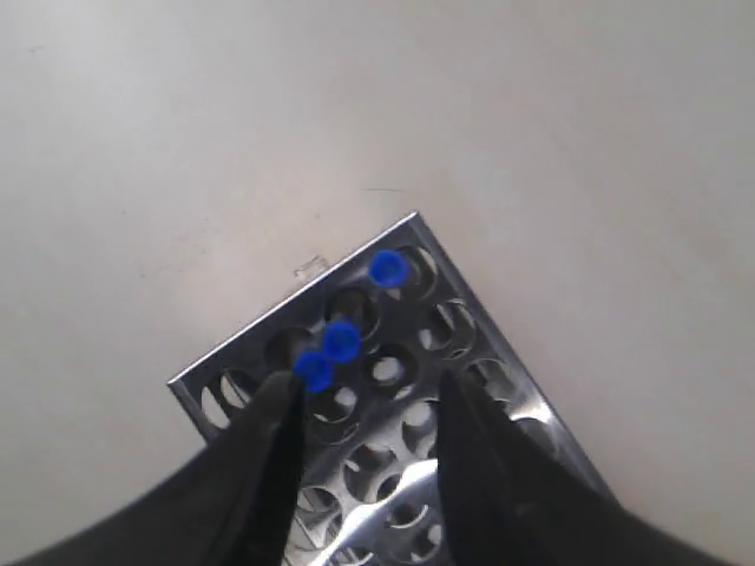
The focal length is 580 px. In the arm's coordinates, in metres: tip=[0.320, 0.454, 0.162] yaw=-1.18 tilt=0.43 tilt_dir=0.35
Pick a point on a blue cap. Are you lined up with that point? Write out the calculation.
Blue cap: at (339, 335)
Going straight down, the gripper lands at: (364, 363)
Offset right in the image ≈ -0.009 m
Offset up in the image ≈ 0.013 m
Image right, in the arm's axes = (cos(yaw), sin(yaw)) = (cos(-1.18), sin(-1.18)) = (0.381, -0.925)
Image up, in the arm's axes = (-sin(yaw), cos(yaw)) = (0.925, 0.381)
Move = offset right × image right + offset up × image up = -0.009 × (0.381, -0.925) + 0.013 × (0.925, 0.381) = (0.009, 0.013) m
New position = tip + move = (0.320, 0.454) + (0.009, 0.013) = (0.329, 0.467) m
Length of the move = √(0.009² + 0.013²) = 0.016 m
Lined up (within 0.02 m)? 0.016 < 0.02, so yes
